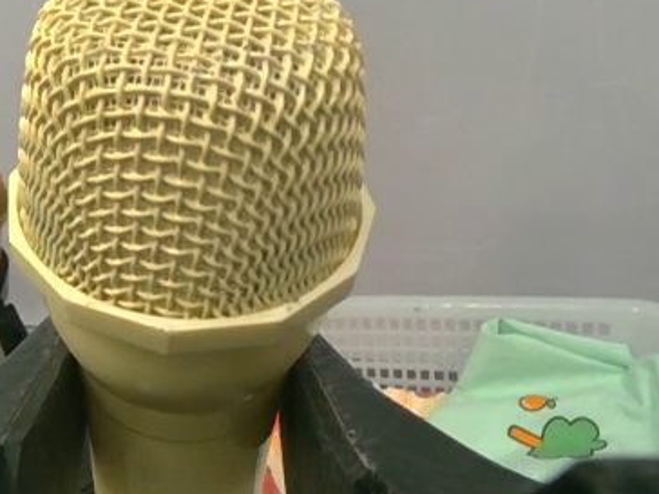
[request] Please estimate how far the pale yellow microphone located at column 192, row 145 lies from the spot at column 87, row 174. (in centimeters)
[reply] 1.3 cm
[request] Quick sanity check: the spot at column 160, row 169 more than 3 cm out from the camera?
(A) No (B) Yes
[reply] (B) Yes
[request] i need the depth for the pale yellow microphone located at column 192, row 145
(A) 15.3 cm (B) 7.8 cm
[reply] (B) 7.8 cm
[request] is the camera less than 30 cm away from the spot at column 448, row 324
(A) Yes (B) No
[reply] (B) No
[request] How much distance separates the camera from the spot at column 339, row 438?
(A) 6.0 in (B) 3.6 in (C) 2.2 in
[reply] (B) 3.6 in
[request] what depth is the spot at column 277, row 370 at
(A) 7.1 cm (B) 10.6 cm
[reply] (B) 10.6 cm
